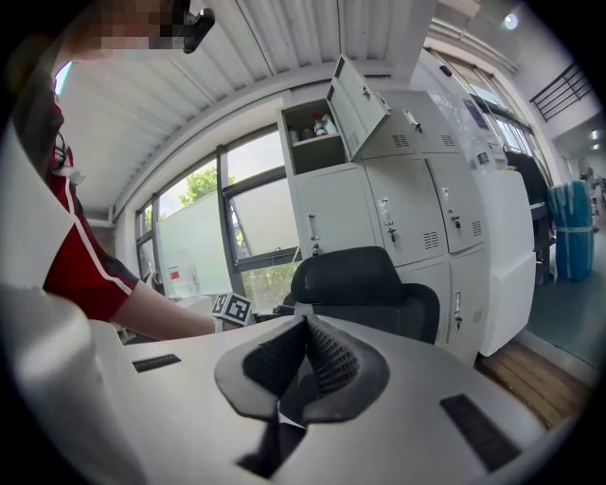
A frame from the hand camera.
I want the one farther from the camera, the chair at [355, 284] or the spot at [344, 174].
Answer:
the spot at [344, 174]
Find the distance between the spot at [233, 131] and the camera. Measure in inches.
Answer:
52 inches
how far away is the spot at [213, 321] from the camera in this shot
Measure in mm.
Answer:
274 millimeters
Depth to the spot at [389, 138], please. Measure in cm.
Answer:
49 centimeters
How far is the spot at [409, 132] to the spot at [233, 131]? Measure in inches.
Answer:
70 inches
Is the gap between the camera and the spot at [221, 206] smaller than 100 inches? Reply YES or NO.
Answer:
YES
